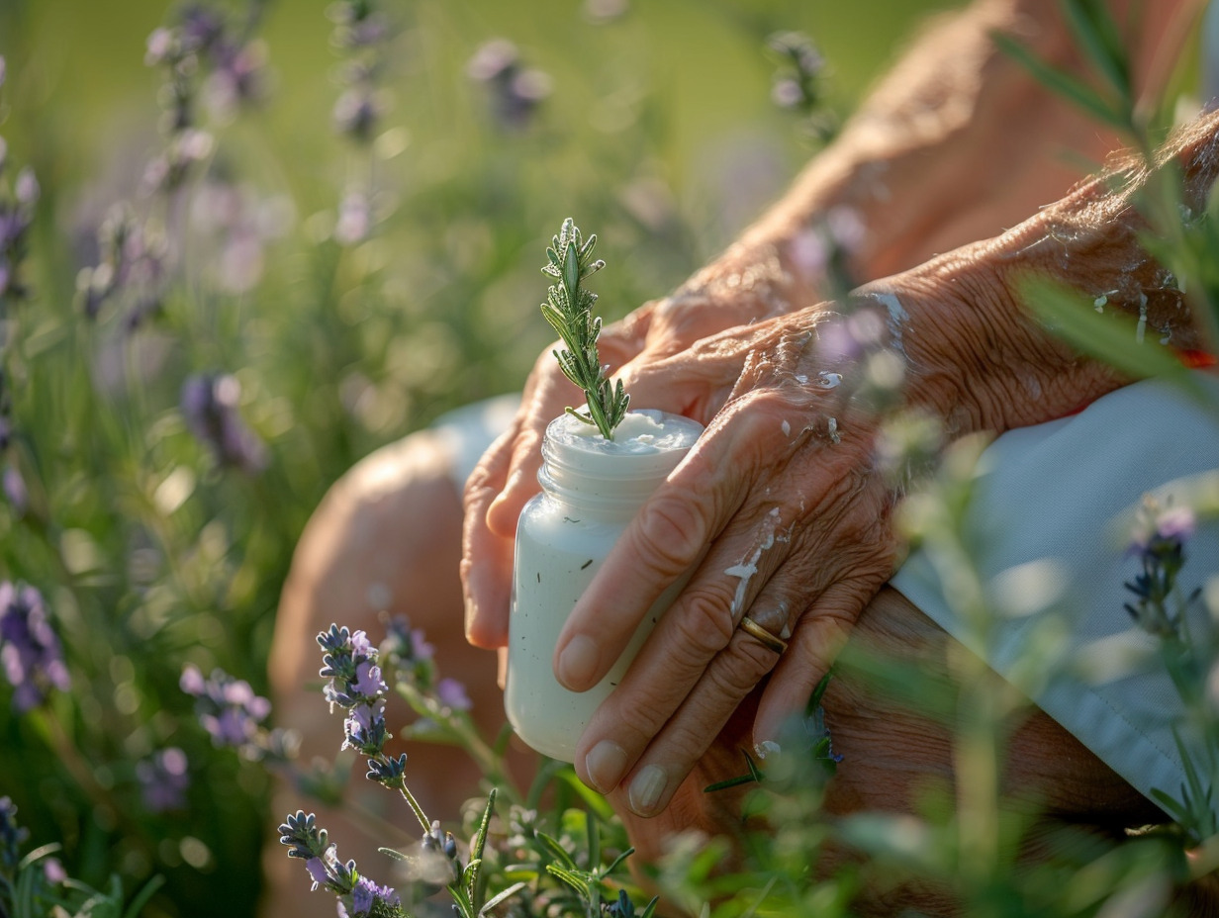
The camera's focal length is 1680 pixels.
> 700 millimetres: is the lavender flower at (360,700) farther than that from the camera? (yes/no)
no
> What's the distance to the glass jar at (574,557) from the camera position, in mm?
542
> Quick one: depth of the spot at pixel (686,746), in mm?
544
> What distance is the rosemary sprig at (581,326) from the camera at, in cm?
52.2
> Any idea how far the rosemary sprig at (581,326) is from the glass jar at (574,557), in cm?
7.5
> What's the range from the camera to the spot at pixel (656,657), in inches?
21.3
